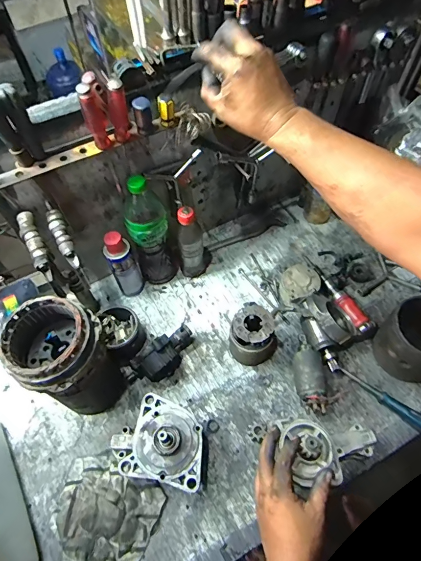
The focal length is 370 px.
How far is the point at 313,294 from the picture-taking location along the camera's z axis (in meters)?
0.718

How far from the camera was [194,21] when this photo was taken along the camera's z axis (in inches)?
19.93

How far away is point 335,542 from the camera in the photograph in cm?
120.1

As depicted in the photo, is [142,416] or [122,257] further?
[122,257]

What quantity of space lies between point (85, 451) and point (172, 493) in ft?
0.543

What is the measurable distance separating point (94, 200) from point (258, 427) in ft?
1.599

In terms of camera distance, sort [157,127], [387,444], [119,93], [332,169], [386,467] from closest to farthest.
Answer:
[332,169]
[119,93]
[157,127]
[387,444]
[386,467]

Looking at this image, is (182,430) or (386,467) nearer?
(182,430)

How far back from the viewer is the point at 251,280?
817mm

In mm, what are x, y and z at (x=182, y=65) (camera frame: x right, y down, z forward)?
(-40, -310, 534)

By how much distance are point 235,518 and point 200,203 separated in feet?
1.934

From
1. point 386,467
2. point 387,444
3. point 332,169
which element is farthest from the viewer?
point 386,467

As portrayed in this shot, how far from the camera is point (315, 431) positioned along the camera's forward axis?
0.566m

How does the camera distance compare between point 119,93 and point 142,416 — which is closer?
point 119,93

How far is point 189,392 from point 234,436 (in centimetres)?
11.2

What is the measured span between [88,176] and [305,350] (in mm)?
484

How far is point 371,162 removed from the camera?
406 millimetres

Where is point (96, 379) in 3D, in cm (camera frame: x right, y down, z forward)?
(-19.4, 16.9, 63.0)

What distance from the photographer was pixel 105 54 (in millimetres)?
1168

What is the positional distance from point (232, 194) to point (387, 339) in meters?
0.432

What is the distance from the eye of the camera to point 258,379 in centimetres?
69.9

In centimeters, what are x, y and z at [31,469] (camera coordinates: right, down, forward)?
(-30.4, 32.0, 62.6)

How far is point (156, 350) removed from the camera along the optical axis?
2.142ft
